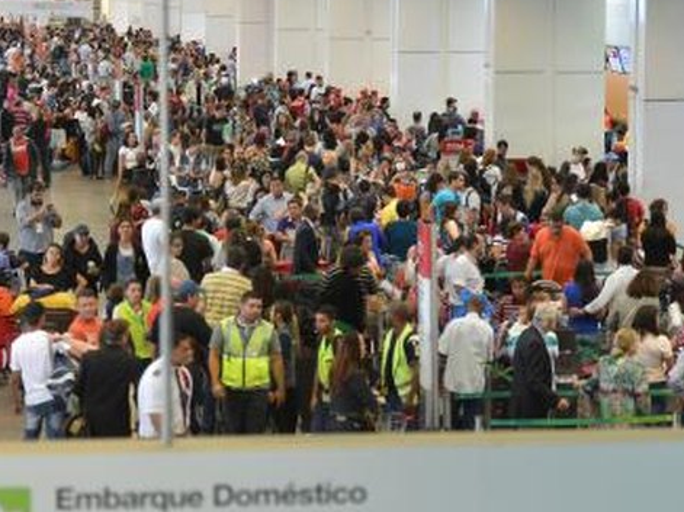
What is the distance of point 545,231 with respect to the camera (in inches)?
747

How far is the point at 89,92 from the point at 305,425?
2709 cm

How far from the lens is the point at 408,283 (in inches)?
714

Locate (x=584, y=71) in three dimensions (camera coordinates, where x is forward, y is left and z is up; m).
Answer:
(30.65, -3.30, 2.51)

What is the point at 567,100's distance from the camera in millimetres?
30759

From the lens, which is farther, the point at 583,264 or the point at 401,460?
the point at 583,264

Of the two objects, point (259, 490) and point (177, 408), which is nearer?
point (259, 490)

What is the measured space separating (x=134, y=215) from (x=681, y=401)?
8.16 meters

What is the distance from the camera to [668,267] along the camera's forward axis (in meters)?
20.0

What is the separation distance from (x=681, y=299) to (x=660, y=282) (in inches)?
72.6

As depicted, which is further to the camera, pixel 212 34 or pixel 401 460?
pixel 212 34

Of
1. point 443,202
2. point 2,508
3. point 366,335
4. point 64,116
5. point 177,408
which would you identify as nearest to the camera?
point 2,508

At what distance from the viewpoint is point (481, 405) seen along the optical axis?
14871mm

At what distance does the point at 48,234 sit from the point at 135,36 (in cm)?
4245

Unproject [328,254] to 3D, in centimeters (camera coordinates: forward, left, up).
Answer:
(2176, 13, 1)

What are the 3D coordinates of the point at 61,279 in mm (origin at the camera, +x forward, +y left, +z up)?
(18461, 2301, -191)

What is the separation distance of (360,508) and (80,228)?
480 inches

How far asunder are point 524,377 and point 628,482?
7.24m

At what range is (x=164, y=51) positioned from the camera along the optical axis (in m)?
7.50

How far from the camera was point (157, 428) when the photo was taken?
12.7 meters

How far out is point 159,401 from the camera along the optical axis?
1261cm

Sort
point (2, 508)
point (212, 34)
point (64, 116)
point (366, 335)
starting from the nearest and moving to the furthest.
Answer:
point (2, 508) → point (366, 335) → point (64, 116) → point (212, 34)

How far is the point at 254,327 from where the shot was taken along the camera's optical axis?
47.5ft
